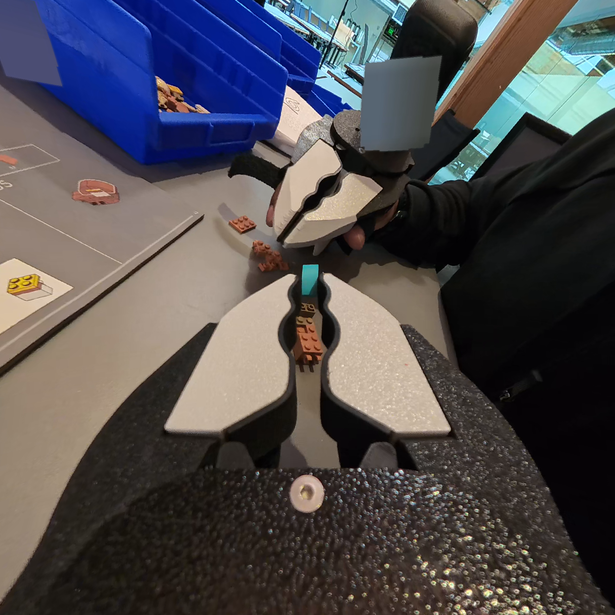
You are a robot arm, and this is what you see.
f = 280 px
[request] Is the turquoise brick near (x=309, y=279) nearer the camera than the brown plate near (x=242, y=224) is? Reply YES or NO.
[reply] YES
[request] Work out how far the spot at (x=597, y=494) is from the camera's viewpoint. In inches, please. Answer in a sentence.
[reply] I'd say 7.1 in.
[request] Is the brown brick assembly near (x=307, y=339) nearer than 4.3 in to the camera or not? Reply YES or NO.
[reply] NO
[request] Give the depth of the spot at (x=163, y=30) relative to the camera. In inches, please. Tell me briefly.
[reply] Depth: 14.4 in.
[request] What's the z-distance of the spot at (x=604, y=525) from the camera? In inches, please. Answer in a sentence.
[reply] That's 6.9 in.
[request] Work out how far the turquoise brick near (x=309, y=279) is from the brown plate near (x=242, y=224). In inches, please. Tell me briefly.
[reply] About 6.4 in, straight-line.
